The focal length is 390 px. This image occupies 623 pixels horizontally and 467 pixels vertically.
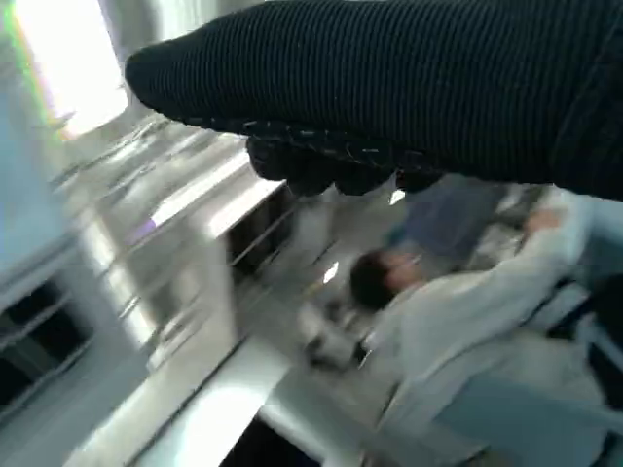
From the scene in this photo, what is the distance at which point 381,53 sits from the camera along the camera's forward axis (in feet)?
0.199

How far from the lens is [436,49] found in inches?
2.26

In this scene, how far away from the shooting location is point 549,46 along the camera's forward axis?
5.1 cm

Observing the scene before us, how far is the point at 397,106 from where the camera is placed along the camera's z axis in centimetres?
6.2

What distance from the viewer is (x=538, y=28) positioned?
52mm

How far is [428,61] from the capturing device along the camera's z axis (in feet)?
0.191

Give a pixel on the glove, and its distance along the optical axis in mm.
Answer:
(389, 88), 61 mm
